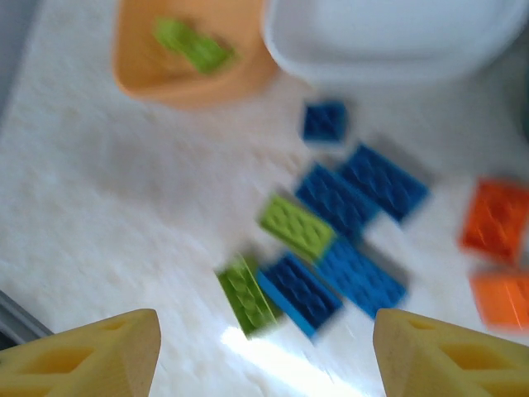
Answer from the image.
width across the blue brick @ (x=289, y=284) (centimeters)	3.5
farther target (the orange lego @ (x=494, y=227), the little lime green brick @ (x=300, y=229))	little lime green brick
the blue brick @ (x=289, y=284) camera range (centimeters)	25.0
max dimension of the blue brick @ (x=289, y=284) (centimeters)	5.6
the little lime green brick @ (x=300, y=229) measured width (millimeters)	33
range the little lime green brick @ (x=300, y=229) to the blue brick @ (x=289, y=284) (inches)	1.8
